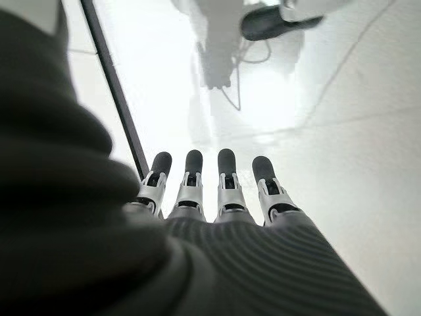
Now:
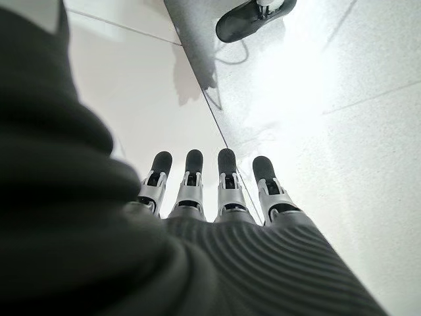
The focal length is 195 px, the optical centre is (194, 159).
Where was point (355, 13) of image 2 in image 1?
[247, 58]
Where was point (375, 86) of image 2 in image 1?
[259, 124]
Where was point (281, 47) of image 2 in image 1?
[189, 74]
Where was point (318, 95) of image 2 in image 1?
[217, 122]
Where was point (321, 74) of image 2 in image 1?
[219, 105]
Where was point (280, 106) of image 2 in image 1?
[187, 125]
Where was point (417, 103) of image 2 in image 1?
[292, 143]
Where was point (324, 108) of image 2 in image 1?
[221, 134]
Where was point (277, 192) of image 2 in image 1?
on the gripper
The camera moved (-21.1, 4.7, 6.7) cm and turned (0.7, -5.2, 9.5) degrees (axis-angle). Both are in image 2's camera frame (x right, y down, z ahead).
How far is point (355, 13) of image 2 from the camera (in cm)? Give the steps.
Match in image 1: (247, 58)
Lens distortion: small
Corrected for the turn = (247, 58) rotated by (-0.7, 5.2, -9.5) degrees = (248, 50)
Disparity in x = 248 - 355 = -107 px
Pixels from centre = 248 - 194 = 54 px
Depth = (focal length * move right - pixels from centre * move ahead) / disparity = (195 * (-21.1) - 54 * 6.7) / (-107) = (-4114.5 - 361.8) / (-107) = -4476.3 / (-107) = 41.8 cm
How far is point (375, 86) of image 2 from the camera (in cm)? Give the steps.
Match in image 1: (259, 124)
Lens distortion: small
Corrected for the turn = (259, 124) rotated by (-0.7, 5.2, -9.5) degrees = (272, 113)
Disparity in x = 272 - 375 = -103 px
Pixels from centre = 272 - 194 = 78 px
Depth = (focal length * move right - pixels from centre * move ahead) / disparity = (195 * (-21.1) - 78 * 6.7) / (-103) = (-4114.5 - 522.6) / (-103) = -4637.1 / (-103) = 45.0 cm
